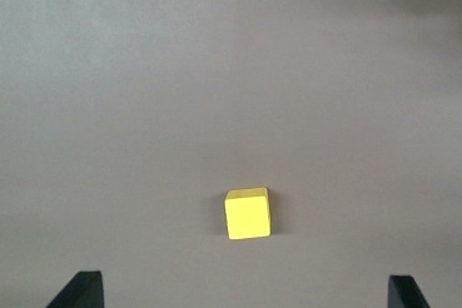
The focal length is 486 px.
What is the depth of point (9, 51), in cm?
61.9
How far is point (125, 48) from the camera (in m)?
0.614
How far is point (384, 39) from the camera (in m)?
0.605
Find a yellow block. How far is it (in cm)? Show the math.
Pixel: (247, 213)
Edge pixels: (226, 215), (271, 211)
Apparent size = sqrt((271 - 226)^2 + (215 - 211)^2) = 45 px
Real size: about 5.4 cm
Distance = focal length * real size / apparent size = 486 * 5.4 / 45 = 58.3 cm
